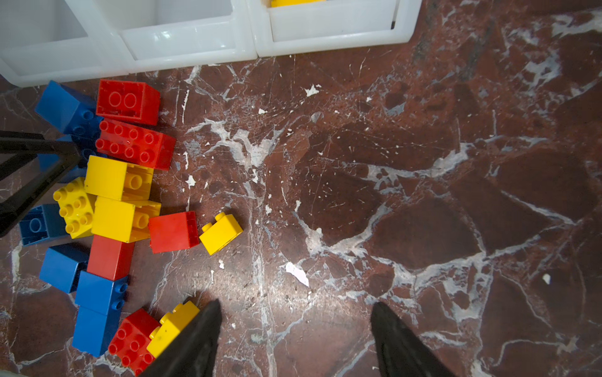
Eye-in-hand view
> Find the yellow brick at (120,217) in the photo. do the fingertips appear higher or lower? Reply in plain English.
The fingertips are lower in the photo.
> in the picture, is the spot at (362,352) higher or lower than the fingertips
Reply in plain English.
In the picture, the spot at (362,352) appears lower than the fingertips.
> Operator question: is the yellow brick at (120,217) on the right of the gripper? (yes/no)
No.
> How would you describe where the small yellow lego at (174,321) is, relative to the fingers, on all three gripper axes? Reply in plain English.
Looks like 101 millimetres to the left, 89 millimetres down and 55 millimetres forward.
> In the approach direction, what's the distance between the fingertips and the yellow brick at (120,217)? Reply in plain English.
Close to 96 millimetres.
